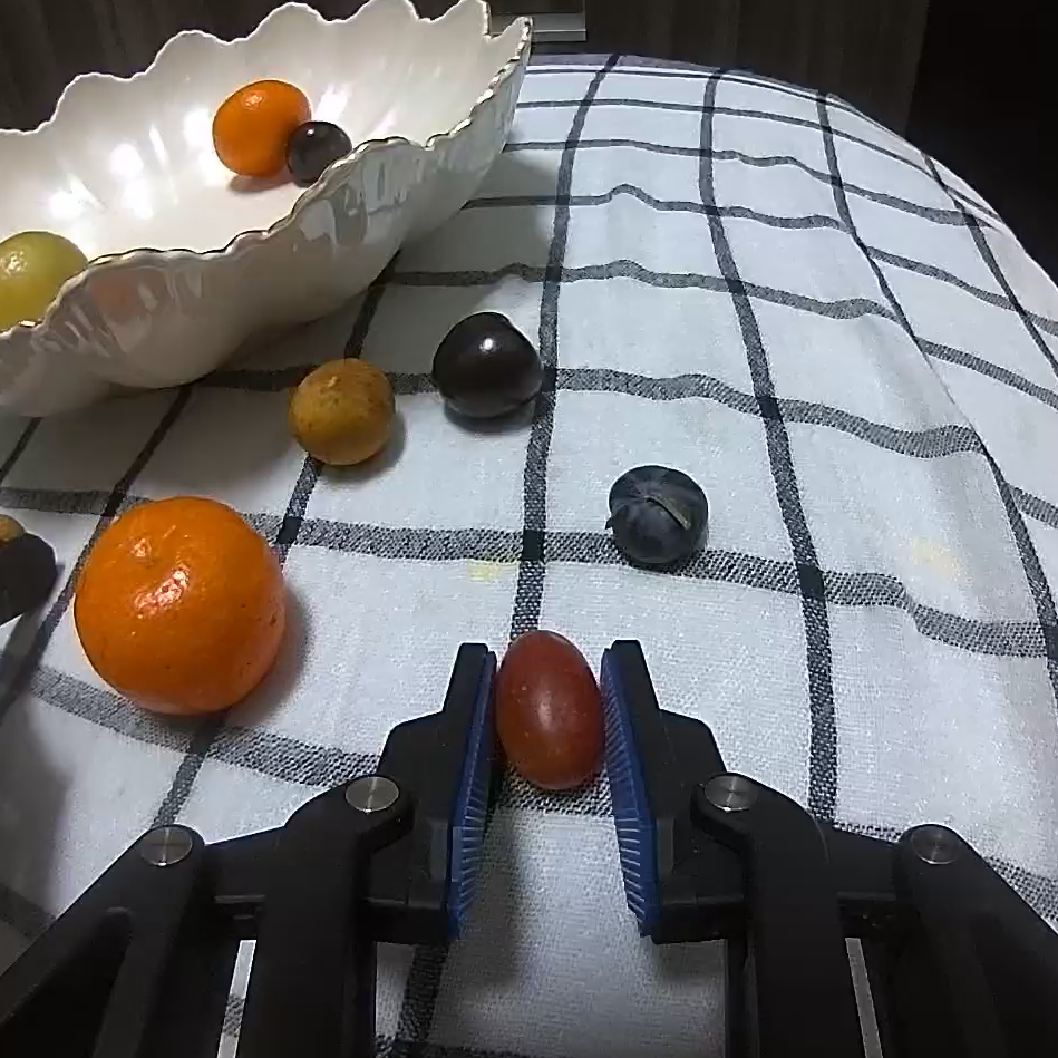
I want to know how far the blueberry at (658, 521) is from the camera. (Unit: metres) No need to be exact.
Around 0.14 metres
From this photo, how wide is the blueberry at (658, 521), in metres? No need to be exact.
Around 0.02 metres
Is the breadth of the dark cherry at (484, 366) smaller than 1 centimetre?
No
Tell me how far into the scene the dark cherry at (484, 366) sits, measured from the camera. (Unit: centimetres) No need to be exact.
Around 16 centimetres
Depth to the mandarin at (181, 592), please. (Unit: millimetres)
Around 109 millimetres
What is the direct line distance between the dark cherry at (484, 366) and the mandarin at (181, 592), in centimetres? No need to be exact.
Around 9 centimetres
